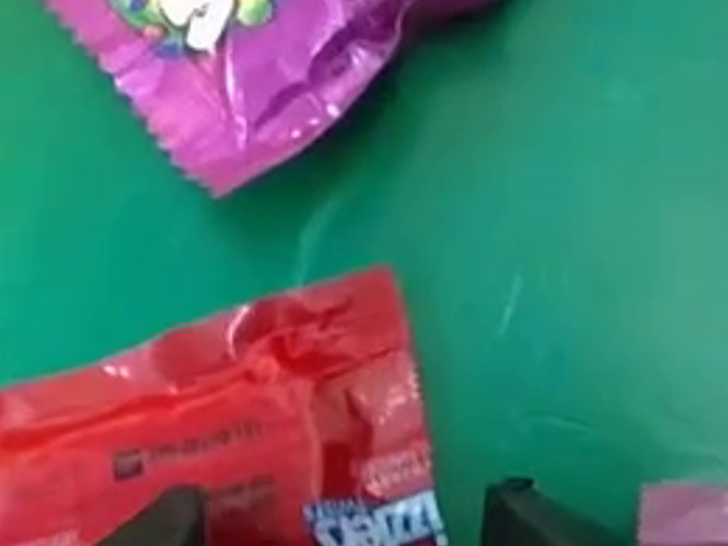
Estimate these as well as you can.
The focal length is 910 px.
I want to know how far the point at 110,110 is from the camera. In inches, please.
Approximately 5.4 in.
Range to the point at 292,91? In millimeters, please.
Approximately 121 mm.
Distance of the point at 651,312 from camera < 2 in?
No.
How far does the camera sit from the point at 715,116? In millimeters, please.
Approximately 120 mm.
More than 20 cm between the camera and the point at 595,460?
No.
